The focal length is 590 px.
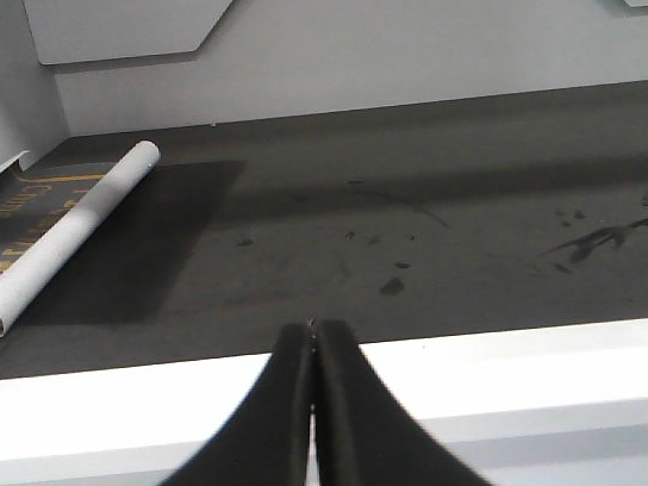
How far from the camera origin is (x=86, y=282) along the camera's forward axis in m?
0.523

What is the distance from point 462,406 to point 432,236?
9.57 inches

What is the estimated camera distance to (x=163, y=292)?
496 mm

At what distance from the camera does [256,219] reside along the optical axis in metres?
0.621

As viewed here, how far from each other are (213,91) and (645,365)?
0.842 metres

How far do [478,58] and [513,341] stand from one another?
768 mm

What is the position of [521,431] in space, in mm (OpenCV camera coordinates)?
(108, 103, 329)

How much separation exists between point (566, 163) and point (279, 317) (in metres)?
0.432

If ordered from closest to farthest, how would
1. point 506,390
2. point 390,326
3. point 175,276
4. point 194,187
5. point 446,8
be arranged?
point 506,390, point 390,326, point 175,276, point 194,187, point 446,8

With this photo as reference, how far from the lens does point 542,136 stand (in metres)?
0.798

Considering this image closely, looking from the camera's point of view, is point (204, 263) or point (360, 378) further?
point (204, 263)

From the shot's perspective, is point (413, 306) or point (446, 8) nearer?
point (413, 306)

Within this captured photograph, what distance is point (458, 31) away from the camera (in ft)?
3.237

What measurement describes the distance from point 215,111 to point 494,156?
0.519 m

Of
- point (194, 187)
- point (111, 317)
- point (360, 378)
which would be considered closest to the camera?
point (360, 378)

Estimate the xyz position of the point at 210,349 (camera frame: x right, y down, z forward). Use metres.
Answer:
(-0.081, 0.076, 0.418)

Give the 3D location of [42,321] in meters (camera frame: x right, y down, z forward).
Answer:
(-0.226, 0.062, 0.470)

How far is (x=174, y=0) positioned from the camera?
924mm

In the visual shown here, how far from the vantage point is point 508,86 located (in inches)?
40.83

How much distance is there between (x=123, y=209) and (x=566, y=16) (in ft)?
2.592

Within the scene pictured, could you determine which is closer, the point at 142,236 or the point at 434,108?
the point at 142,236

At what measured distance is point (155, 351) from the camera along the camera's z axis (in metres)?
0.420

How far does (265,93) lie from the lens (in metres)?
1.021
